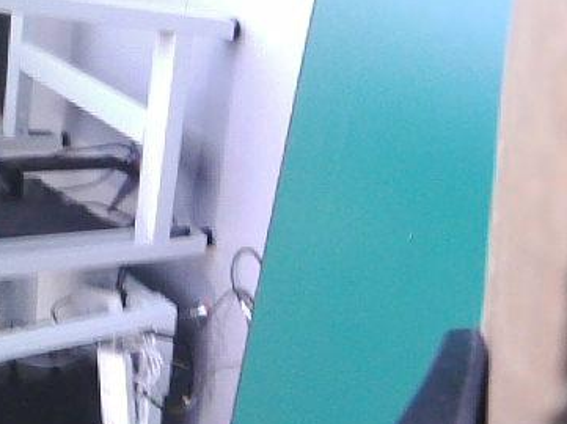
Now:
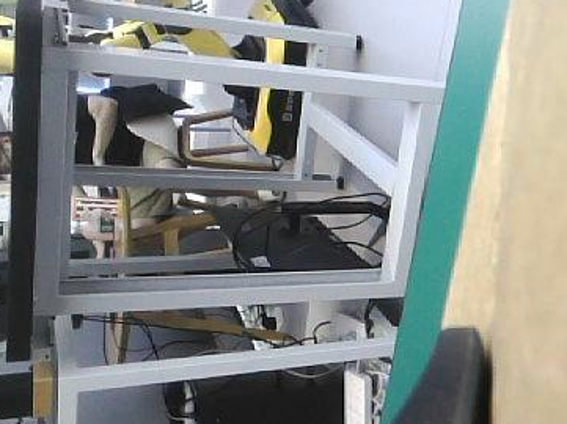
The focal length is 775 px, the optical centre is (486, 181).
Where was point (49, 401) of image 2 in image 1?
out of view
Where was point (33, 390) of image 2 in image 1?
out of view
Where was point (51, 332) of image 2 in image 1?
out of view
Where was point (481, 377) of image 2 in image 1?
on the gripper
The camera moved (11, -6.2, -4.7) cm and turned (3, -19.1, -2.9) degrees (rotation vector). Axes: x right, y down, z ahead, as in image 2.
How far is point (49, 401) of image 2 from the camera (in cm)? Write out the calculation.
Same point in image 1: out of view, so can't triangulate
Depth ≈ 184.8 cm
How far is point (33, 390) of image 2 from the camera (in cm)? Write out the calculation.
Same point in image 1: out of view, so can't triangulate
Depth ≈ 183.1 cm
